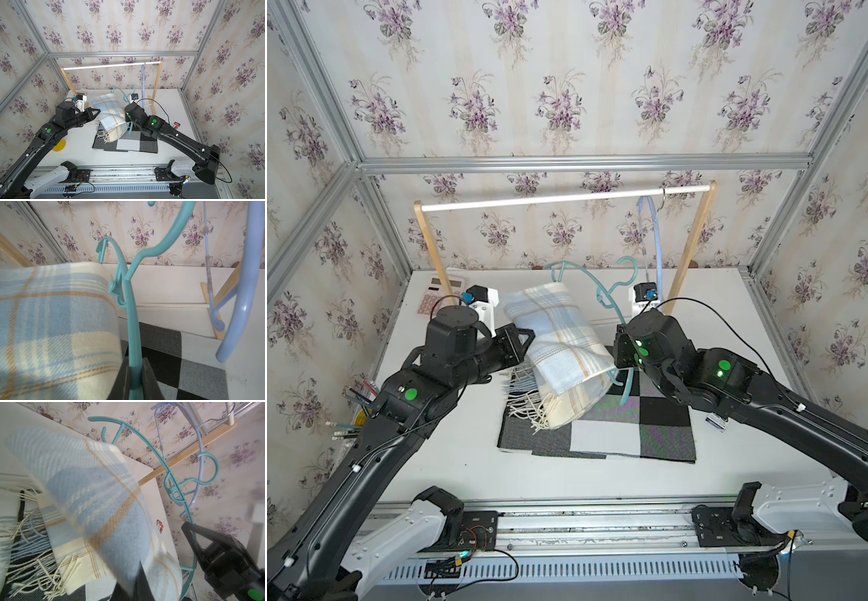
depth of the surface at [253, 449]
[1] 580 mm
[2] 873 mm
[1]
depth of the surface at [141, 588]
[1] 64 mm
[2] 109 mm
[1]
depth of the surface at [210, 535]
[1] 917 mm
[2] 325 mm
[3] 193 mm
[4] 545 mm
[3]
depth of the surface at [3, 423]
[1] 320 mm
[2] 682 mm
[1]
